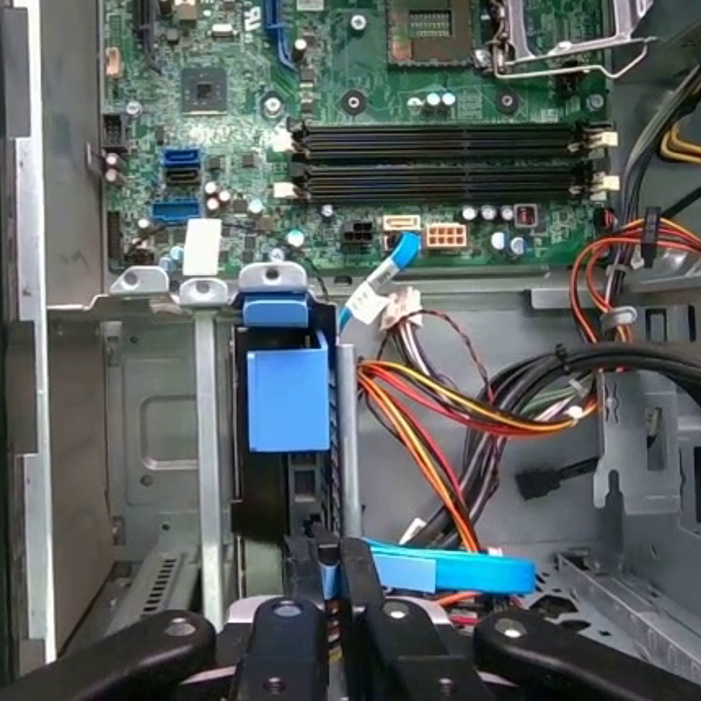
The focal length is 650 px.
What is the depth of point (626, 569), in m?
0.312
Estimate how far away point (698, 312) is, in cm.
25.6
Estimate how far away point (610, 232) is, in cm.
30.7
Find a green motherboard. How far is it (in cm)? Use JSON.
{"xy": [220, 85], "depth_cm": 30.9}
